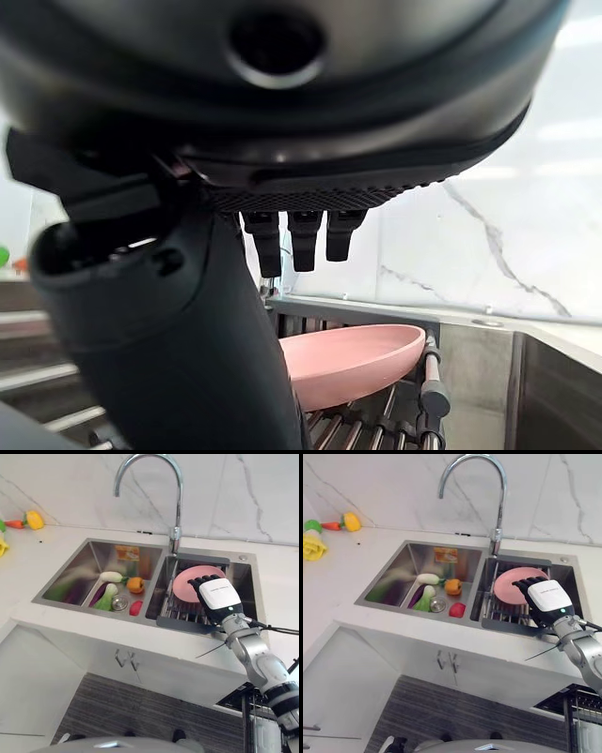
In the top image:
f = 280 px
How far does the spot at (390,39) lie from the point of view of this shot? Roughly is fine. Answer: The image puts the spot at (390,39) at a depth of 2 inches.
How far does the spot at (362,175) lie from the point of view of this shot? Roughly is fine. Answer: The image puts the spot at (362,175) at a depth of 3 inches.
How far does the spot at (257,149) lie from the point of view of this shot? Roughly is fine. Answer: The image puts the spot at (257,149) at a depth of 2 inches.
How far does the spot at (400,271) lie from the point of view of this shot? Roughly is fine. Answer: The image puts the spot at (400,271) at a depth of 19 inches.
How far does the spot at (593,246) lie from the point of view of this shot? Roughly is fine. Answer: The image puts the spot at (593,246) at a depth of 14 inches.
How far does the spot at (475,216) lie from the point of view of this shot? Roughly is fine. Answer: The image puts the spot at (475,216) at a depth of 17 inches.
